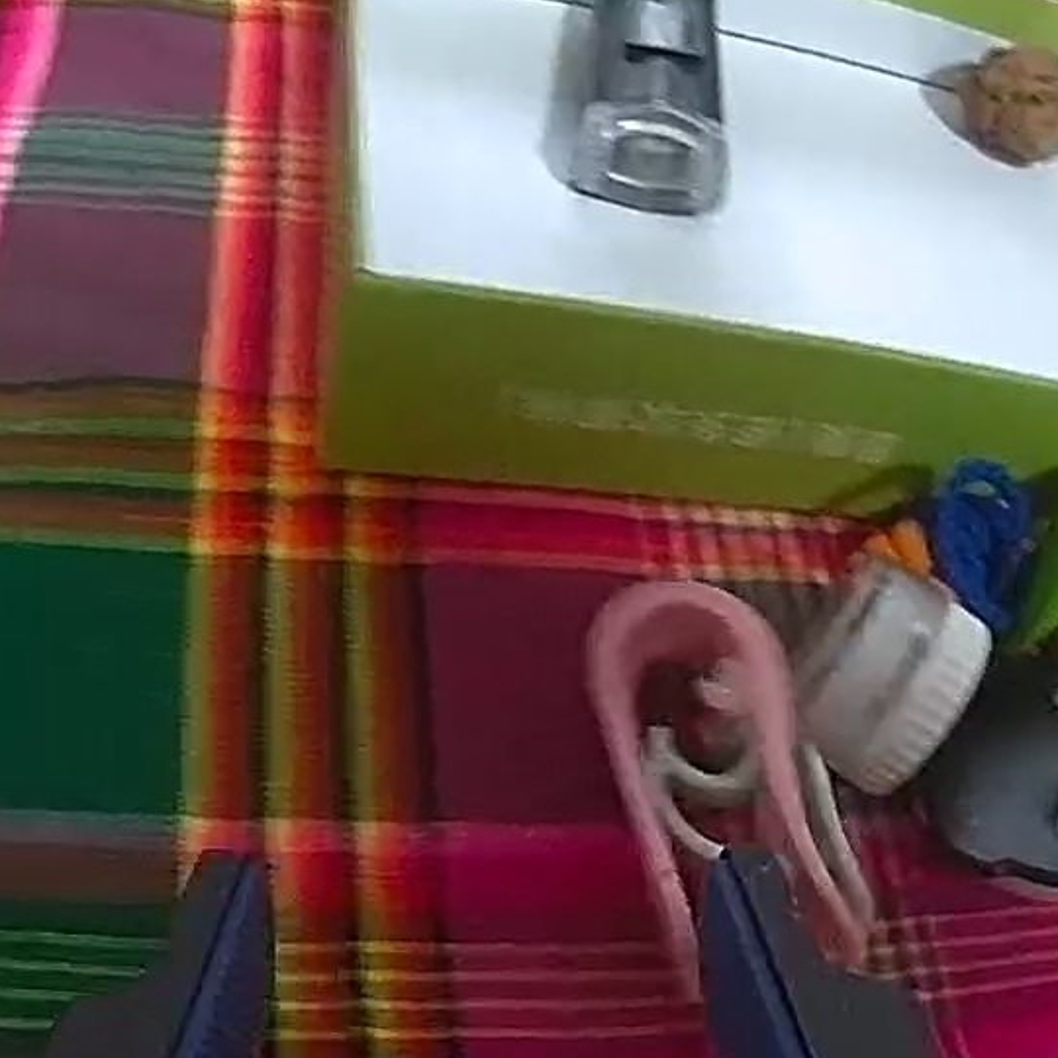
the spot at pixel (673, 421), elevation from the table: 0.018 m.
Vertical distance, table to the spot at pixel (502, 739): 0.000 m.
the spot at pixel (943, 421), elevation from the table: 0.027 m.
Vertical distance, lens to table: 0.130 m.
